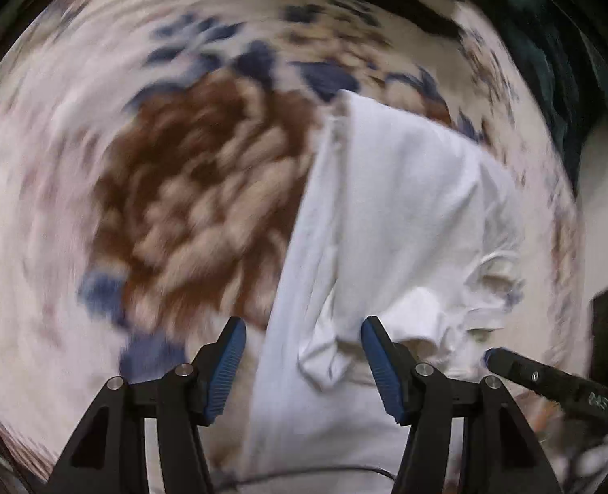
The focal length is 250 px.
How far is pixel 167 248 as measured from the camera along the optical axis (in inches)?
4.65

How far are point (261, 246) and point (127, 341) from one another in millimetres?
99

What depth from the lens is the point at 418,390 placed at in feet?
0.22

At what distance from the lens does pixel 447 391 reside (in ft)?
0.20

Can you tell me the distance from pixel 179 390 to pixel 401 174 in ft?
0.49

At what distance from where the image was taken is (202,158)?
4.87 inches

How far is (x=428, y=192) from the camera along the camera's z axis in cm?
13.9

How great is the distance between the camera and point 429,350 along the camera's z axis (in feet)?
0.46

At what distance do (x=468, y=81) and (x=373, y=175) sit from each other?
10.12 inches

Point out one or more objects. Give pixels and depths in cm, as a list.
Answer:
- white garment (394, 224): 13.5 cm
- floral bedspread (203, 191): 12.4 cm

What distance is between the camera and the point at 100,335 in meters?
0.10

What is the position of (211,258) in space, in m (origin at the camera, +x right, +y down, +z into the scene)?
(-0.049, 0.006, 0.126)

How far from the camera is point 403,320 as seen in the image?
0.13 meters

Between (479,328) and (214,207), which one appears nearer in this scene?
(214,207)

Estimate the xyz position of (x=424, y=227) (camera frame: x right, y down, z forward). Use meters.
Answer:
(0.074, -0.012, 0.141)

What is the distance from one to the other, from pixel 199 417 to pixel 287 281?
0.08m
